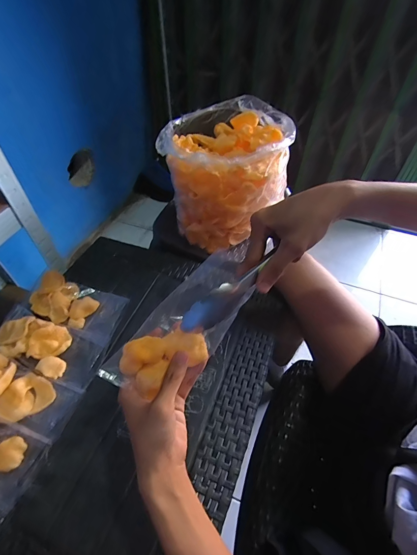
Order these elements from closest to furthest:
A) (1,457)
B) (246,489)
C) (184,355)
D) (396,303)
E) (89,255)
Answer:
(184,355) → (1,457) → (246,489) → (89,255) → (396,303)

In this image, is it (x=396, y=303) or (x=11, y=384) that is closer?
(x=11, y=384)

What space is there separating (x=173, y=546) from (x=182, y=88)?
153.2 centimetres

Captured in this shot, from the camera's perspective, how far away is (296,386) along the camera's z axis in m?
0.597

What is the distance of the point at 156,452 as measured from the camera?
302 mm

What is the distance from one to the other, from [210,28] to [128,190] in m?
0.736

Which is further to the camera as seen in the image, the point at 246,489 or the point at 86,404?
the point at 246,489

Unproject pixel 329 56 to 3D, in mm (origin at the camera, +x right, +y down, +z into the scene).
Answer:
(403, -734, 1003)

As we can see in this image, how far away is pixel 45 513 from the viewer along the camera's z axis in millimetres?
374

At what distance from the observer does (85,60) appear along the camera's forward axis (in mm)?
1157

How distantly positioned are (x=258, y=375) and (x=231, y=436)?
3.87 inches

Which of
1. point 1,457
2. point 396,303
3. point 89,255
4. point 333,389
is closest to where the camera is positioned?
point 1,457

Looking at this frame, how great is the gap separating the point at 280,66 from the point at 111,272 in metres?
1.083

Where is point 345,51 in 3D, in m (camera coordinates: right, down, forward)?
(0.429, -0.709, 0.946)

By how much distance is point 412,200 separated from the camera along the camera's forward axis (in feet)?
1.091

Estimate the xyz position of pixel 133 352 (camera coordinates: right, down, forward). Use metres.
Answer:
(-0.084, 0.084, 0.337)

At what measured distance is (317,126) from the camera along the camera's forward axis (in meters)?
1.298

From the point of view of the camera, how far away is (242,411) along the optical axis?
45.3cm

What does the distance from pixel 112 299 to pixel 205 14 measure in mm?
1160

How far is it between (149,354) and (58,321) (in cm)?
27.3

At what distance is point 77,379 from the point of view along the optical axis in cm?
47.4

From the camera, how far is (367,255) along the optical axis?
47.16 inches
